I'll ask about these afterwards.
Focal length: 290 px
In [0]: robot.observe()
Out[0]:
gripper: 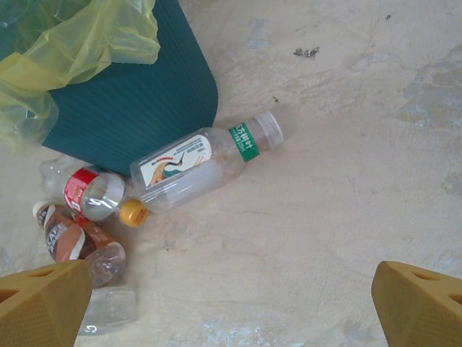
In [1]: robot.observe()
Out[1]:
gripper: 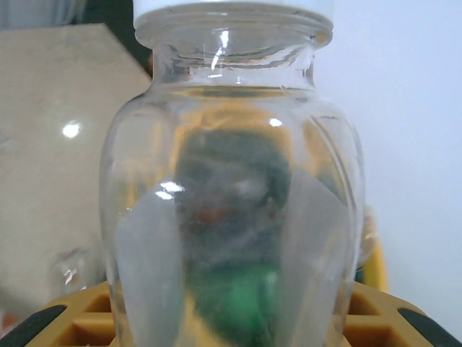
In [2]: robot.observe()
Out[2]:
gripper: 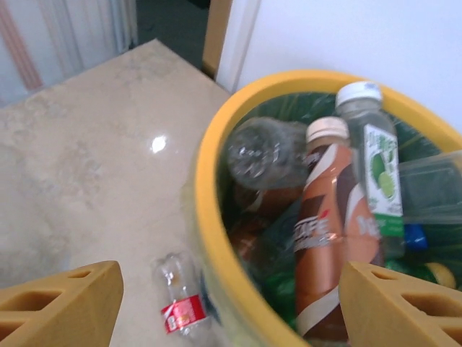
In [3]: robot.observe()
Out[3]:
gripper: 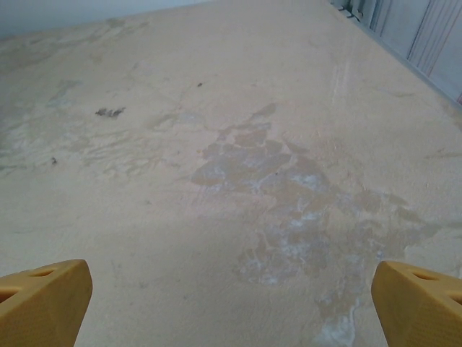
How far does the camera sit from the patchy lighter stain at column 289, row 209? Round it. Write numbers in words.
Twenty centimetres.
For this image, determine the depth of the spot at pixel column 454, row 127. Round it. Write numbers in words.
Twenty-four centimetres.
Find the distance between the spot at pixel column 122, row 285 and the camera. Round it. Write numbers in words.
Eighteen centimetres.
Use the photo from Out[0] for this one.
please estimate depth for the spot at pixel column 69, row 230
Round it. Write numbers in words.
Thirty-two centimetres.
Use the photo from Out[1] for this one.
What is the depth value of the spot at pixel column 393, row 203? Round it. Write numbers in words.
Fifty-two centimetres.
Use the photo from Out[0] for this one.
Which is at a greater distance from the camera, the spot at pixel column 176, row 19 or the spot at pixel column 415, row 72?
The spot at pixel column 415, row 72.
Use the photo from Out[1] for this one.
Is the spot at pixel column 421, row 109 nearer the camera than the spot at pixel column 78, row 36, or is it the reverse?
The spot at pixel column 421, row 109.
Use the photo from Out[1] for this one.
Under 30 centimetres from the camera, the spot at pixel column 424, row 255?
No.
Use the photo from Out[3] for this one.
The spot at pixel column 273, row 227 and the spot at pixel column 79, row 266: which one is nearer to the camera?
The spot at pixel column 79, row 266.
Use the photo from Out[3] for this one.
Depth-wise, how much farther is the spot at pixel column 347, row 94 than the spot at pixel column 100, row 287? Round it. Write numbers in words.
Ten centimetres.
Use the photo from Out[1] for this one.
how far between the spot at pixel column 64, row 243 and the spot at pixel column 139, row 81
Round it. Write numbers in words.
Forty-one centimetres.
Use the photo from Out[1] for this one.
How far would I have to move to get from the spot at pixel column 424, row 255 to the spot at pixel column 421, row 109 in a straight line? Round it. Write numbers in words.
Twenty-eight centimetres.
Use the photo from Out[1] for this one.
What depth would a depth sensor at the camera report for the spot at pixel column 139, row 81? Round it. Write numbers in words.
Sixty-seven centimetres.
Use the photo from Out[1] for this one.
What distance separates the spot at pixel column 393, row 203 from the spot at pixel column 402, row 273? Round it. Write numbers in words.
Sixteen centimetres.
